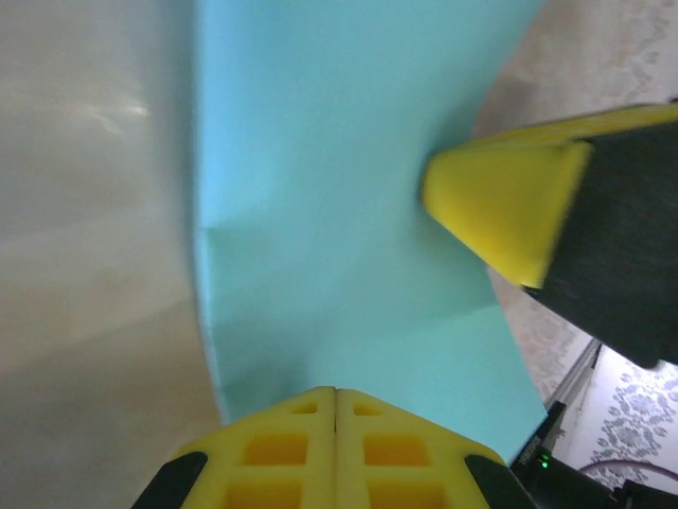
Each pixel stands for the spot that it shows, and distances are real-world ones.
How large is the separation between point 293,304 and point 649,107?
0.114m

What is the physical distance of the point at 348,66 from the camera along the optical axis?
82 millimetres

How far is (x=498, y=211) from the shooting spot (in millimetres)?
97

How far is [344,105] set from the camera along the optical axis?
0.085 metres

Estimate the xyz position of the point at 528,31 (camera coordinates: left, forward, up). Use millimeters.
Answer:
(-65, 137, 75)

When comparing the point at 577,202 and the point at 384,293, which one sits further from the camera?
the point at 384,293

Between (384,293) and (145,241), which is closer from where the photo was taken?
(145,241)

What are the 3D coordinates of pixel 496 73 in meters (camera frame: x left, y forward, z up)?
(-0.051, 0.129, 0.057)

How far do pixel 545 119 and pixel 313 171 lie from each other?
0.135 m

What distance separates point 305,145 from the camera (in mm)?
81

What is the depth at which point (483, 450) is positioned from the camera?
66 mm

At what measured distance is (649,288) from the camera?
0.086 m

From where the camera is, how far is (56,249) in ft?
0.178

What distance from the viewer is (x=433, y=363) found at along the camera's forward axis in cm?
14.8

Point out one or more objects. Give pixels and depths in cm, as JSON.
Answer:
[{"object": "sheet", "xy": [339, 212], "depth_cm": 9.3}]

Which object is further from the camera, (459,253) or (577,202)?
(459,253)

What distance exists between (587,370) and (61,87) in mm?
652

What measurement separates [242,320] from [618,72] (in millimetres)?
268
